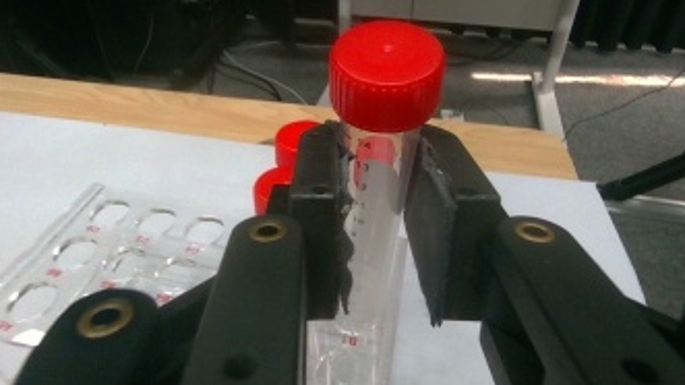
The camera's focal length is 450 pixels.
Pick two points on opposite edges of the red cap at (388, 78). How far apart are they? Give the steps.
Actual span ≈ 1.9 cm
Edge pixels: (388, 21), (388, 133)
Apparent span = 133 - 21 = 112 px
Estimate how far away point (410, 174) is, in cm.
8.7
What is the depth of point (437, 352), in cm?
22.3
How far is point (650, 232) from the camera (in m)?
1.16
